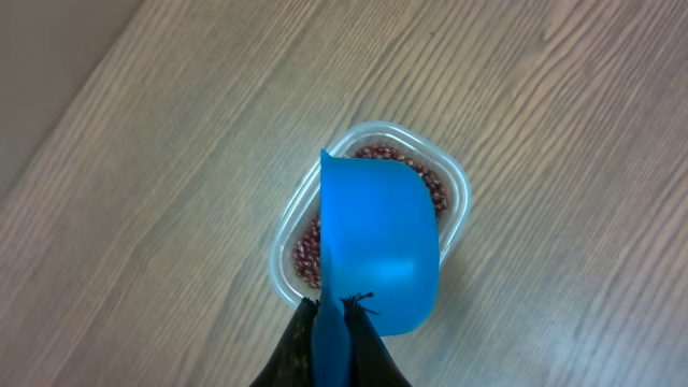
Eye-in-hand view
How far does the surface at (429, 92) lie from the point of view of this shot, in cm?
34 cm
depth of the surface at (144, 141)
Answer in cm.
36 cm
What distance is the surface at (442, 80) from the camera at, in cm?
34 cm
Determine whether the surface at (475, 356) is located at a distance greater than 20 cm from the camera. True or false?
true
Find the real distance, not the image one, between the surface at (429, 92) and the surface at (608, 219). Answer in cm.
20 cm
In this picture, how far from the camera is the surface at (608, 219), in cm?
31 cm
